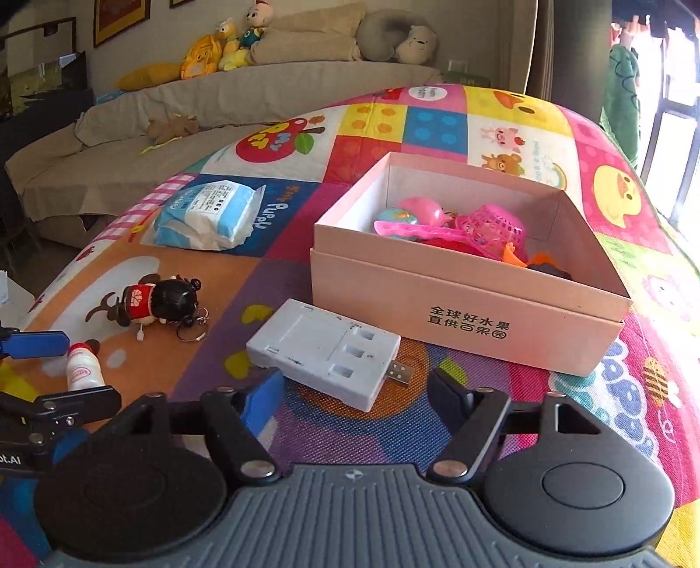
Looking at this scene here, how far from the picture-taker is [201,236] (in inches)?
10.89

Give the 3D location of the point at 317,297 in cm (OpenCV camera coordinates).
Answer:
(-2.5, 0.2, 22.4)

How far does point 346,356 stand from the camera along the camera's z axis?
6.94 inches

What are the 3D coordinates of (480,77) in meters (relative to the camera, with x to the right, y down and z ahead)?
(0.428, -0.738, 0.863)

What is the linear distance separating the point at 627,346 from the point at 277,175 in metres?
0.470

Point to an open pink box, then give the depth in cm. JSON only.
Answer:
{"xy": [460, 297], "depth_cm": 17.9}

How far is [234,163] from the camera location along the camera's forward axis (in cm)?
45.4

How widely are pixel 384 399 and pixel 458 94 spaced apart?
1.848 ft

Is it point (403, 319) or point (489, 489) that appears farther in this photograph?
point (403, 319)

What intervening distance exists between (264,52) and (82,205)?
3.136 ft

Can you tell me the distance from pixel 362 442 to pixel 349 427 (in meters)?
0.011

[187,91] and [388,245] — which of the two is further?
[187,91]

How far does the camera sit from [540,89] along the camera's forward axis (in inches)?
24.67

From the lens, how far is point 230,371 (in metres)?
0.186

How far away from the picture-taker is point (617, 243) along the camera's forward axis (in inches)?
14.37

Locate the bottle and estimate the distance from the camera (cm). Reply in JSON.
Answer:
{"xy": [81, 372], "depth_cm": 13.7}

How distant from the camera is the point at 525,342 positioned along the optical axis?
0.180 m

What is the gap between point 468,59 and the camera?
3.376ft

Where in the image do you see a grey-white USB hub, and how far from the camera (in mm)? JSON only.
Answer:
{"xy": [324, 354], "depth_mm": 177}

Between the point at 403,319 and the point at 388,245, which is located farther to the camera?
the point at 403,319
